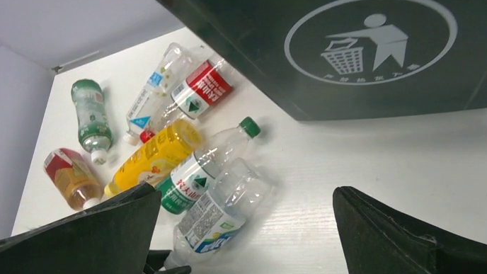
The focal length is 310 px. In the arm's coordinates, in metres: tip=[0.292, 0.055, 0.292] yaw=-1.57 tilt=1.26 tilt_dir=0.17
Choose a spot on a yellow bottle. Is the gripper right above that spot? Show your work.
Yellow bottle: at (168, 149)
Where the gripper would land: (350, 232)
Offset right in the image ~ -0.261 m
Offset up in the image ~ 0.133 m
Image right, in the arm's axes = (cos(yaw), sin(yaw)) = (cos(-1.57), sin(-1.57)) = (0.001, -1.000)
Image up, in the arm's axes = (-sin(yaw), cos(yaw)) = (1.000, 0.001)
Move = offset right * image right + offset up * image up = -0.261 * (0.001, -1.000) + 0.133 * (1.000, 0.001) = (0.133, 0.261) m
New position = tip + move = (0.292, 0.055) + (0.133, 0.261) = (0.425, 0.316) m
Length of the move = sqrt(0.133**2 + 0.261**2) = 0.293 m
Lined up (within 0.02 m)? 0.293 >= 0.02, so no
